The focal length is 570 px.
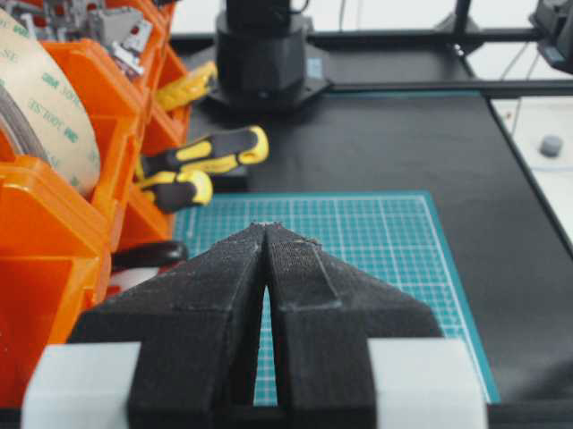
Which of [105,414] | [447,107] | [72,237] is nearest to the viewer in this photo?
[105,414]

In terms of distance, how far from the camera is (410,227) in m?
0.593

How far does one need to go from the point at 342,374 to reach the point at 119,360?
0.026m

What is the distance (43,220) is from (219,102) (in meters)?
0.544

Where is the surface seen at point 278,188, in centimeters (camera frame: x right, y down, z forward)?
(0.4, -2.6, 64.0)

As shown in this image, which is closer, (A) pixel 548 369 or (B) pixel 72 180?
(B) pixel 72 180

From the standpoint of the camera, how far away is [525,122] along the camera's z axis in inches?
75.06

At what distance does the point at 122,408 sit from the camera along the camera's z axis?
62mm

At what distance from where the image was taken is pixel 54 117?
0.230 m

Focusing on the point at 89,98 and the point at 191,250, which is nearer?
the point at 89,98

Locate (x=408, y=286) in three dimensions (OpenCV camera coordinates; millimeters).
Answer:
(125, 71, 533)

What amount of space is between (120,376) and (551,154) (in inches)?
75.84

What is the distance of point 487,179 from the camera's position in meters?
0.652

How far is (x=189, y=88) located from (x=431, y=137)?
0.349 metres

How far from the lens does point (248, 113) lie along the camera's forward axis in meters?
0.746

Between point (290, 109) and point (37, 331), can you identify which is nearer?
point (37, 331)

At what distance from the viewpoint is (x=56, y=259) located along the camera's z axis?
9.21 inches

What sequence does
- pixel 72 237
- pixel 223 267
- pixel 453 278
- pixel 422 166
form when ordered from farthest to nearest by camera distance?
pixel 422 166
pixel 453 278
pixel 72 237
pixel 223 267

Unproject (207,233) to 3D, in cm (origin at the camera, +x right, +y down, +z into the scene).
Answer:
(-7.0, 2.4, 58.7)

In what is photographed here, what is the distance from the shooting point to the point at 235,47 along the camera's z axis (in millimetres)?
721

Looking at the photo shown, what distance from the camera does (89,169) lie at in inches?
9.95

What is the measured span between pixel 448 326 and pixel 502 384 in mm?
65

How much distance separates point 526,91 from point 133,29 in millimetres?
606
